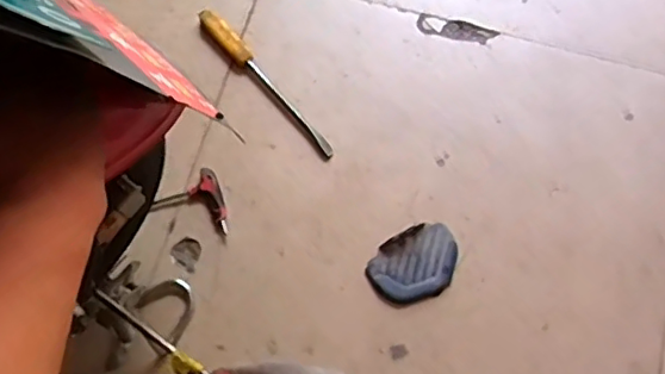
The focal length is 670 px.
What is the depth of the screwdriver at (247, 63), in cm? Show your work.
Opposite edges: (201, 11), (333, 152)
Actual size parallel to the image plane ≈ 24.6 cm
Size in pixels = √((333 − 201)² + (152 − 11)²) = 193 px
Distance = focal length × actual size ÷ size in pixels = 670 × 24.6 ÷ 193 = 85.4 cm
